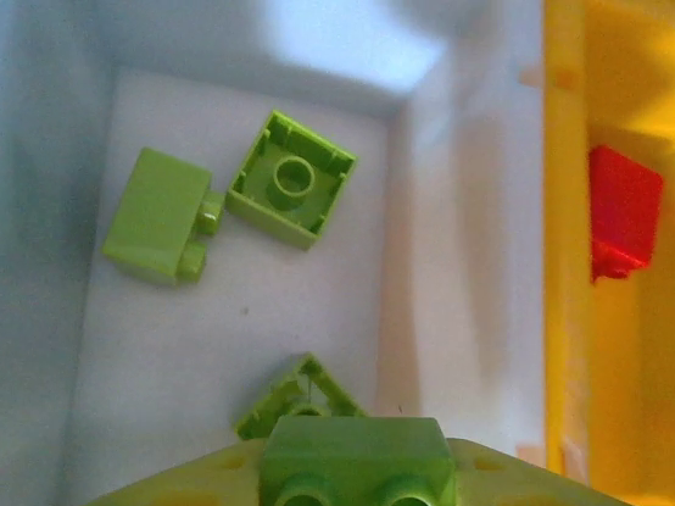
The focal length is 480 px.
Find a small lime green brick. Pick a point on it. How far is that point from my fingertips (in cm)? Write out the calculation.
Where the fingertips would meet: pixel (357, 466), depth ≈ 9.3 cm
Small lime green brick: pixel (284, 192), depth ≈ 14.8 cm
Ahead = object depth - fingertip depth = 14.8 - 9.3 = 5.5 cm
Right of the fingertips ≈ -2.2 cm
Down from the fingertips ≈ -6.5 cm
Total distance = √(ahead² + right² + down²) = √(5.5² + (-2.2)² + (-6.5)²) = 8.8 cm
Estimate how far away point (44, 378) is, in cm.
12.1
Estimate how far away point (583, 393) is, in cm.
10.4
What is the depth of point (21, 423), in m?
0.110
